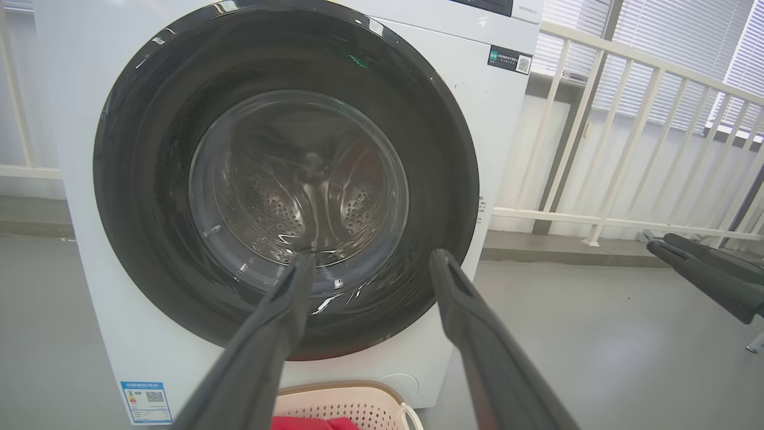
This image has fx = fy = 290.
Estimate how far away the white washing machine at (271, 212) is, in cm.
40.4
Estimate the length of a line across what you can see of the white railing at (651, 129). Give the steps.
True span: about 84.4 cm
Endpoints: (626, 226), (669, 63)
Span in pixels = sqrt((669 - 626)^2 + (226 - 63)^2) = 169 px
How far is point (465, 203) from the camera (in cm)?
42.3
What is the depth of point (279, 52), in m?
0.328
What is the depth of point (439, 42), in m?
0.367
